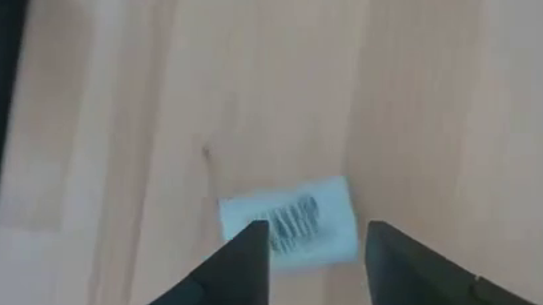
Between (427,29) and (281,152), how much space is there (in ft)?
0.27

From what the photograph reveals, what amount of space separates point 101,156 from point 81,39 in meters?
0.07

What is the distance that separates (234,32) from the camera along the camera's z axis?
0.698ft

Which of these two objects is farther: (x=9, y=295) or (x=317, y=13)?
(x=9, y=295)

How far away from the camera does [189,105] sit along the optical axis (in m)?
0.21

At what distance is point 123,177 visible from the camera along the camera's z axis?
218 millimetres

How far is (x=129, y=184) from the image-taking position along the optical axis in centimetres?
21.6

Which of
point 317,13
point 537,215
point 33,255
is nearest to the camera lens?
point 537,215

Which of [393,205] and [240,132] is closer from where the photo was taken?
[393,205]

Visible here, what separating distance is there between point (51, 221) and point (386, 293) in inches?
7.70

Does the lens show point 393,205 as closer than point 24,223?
Yes

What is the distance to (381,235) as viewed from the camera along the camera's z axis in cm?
9.6

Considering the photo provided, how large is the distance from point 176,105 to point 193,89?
0.01 m

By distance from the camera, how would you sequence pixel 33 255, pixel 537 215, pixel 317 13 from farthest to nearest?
pixel 33 255 → pixel 317 13 → pixel 537 215

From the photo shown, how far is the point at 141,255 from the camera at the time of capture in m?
0.21

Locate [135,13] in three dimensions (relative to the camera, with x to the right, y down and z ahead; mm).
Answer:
(-71, -72, 231)

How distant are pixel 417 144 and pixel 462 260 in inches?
1.98

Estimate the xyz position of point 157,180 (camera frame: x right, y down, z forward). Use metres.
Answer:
(-0.056, 0.014, 0.212)

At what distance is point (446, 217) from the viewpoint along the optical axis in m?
0.17

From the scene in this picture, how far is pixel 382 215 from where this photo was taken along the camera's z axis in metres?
0.18

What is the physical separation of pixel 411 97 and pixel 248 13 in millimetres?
87

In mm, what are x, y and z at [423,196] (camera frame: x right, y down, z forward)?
(63, 18, 177)

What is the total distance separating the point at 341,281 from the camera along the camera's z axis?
181 mm
